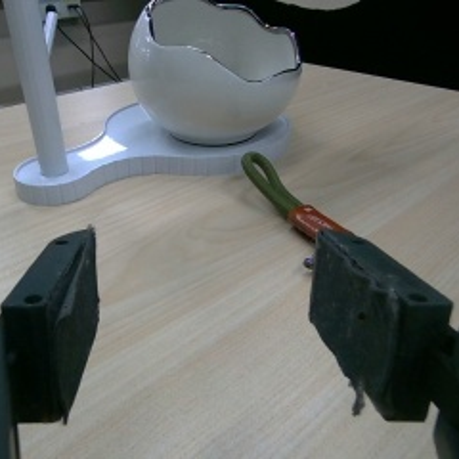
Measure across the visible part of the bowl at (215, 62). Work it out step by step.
Actual span ≈ 12.2 cm
Opposite edges: (131, 72), (299, 72)
Span in pixels = 299 - 131 = 168 px
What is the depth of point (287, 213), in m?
0.252
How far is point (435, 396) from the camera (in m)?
0.069
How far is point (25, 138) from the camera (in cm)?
37.9
